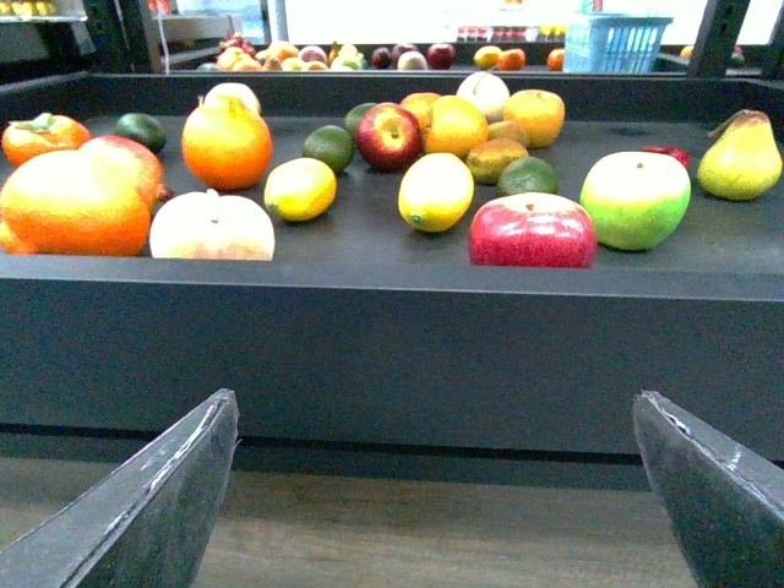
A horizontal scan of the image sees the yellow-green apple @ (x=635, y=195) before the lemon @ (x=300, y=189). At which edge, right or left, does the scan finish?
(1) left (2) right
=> 1
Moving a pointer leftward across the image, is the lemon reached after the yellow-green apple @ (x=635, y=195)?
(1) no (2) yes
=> 2
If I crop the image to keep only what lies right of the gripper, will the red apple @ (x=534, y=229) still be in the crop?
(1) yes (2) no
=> 1
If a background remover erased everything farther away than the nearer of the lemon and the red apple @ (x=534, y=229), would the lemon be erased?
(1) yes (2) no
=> 1
